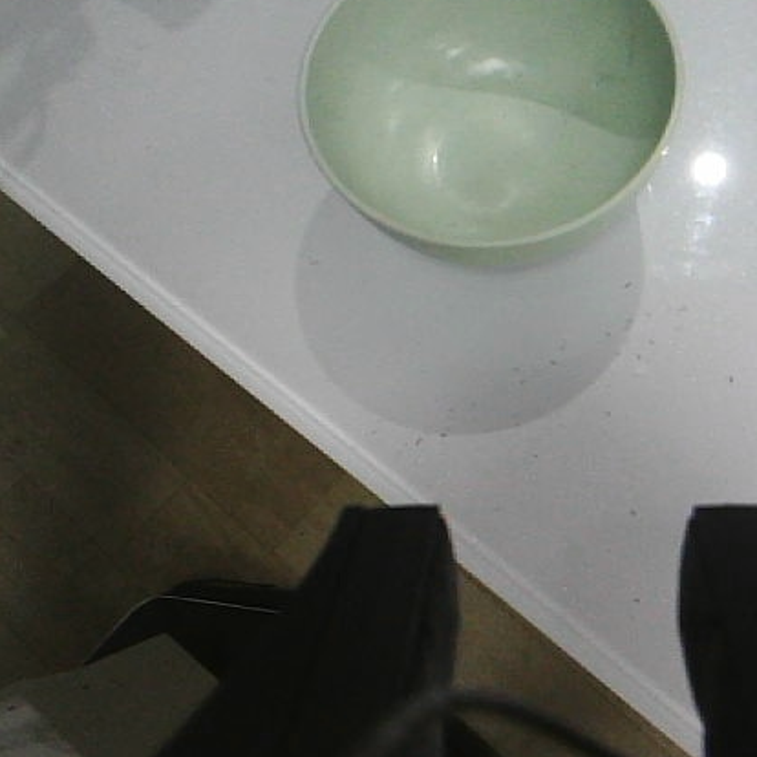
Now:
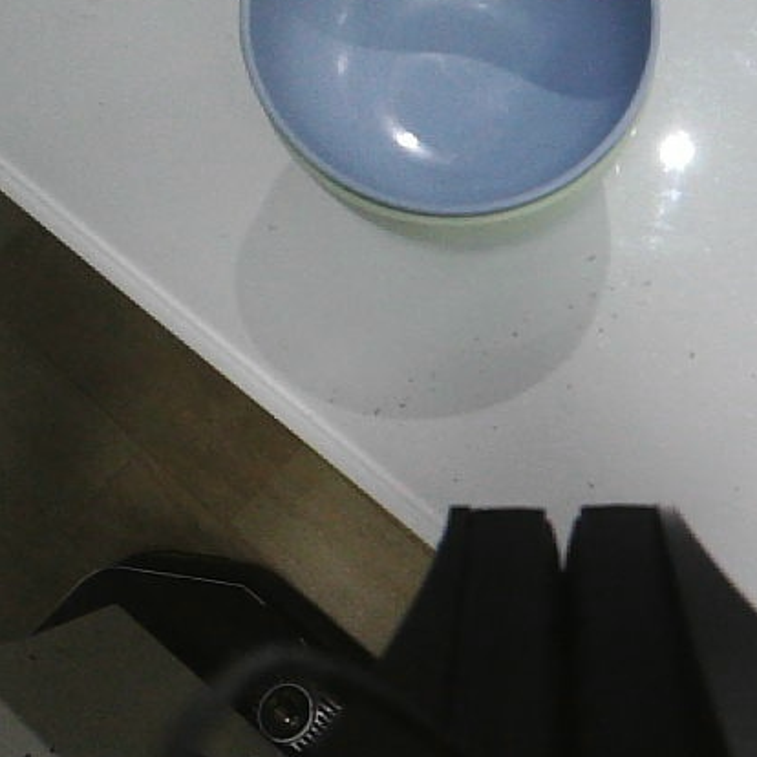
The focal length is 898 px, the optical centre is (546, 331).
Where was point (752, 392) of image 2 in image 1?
out of view
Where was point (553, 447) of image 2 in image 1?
[593, 473]
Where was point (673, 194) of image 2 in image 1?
[707, 219]
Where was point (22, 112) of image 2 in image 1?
[74, 157]
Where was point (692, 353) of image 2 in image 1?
[730, 378]
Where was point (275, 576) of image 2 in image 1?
hidden
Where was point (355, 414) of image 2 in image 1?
[397, 444]
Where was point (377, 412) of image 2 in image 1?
[419, 442]
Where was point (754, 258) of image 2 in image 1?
out of view
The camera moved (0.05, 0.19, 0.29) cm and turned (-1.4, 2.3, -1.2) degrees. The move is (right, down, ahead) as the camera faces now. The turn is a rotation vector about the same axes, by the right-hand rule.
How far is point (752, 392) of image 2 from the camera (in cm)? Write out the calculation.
Match in image 1: out of view, so can't triangulate
Depth by eye ≈ 33.0 cm
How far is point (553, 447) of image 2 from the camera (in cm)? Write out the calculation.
Match in image 1: (593, 473)
Lens distortion: small
Corrected for the turn = (593, 473) rotated by (1.4, -2.3, 1.2) degrees = (554, 451)
Disparity in y = 451 - 447 = 4 px, too small to triangulate
Depth by eye ≈ 32.1 cm
